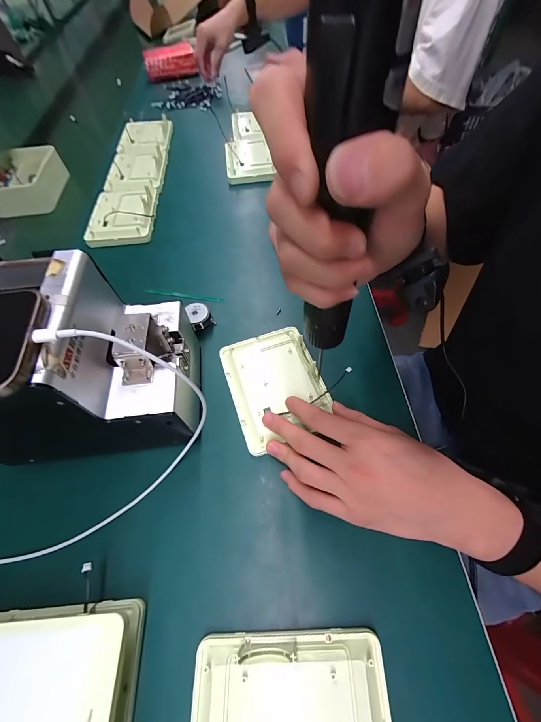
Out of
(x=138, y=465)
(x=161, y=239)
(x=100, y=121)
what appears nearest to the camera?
(x=138, y=465)

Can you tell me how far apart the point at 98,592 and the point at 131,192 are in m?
0.574

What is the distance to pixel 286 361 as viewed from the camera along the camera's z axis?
32.9cm

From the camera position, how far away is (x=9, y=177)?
1.878 feet

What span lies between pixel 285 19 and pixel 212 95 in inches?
12.75

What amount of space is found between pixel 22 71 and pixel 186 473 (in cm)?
132.8

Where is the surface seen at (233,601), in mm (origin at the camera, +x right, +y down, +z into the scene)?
(-29, 197, 229)

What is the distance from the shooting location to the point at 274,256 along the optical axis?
0.438 m

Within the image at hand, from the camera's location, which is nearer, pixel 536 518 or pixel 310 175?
pixel 310 175

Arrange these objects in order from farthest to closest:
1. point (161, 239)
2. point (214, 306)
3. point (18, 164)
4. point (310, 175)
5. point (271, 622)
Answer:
point (18, 164), point (161, 239), point (214, 306), point (271, 622), point (310, 175)

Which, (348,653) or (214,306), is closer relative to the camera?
(348,653)

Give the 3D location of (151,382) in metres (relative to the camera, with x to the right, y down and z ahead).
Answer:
(-0.101, 0.020, 0.255)

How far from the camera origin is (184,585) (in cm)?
23.8

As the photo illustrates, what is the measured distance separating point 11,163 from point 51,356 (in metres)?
0.655

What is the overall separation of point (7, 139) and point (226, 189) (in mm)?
943

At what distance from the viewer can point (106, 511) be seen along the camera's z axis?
0.271 m

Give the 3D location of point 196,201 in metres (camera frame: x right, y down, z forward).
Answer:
(-0.128, -0.279, 0.538)

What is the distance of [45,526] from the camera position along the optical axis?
0.268 metres

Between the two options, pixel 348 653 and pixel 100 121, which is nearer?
pixel 348 653

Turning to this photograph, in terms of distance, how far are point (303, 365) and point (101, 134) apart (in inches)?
53.32

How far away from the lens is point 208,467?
28.9 cm

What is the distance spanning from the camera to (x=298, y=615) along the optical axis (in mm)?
220

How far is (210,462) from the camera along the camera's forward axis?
0.953 ft
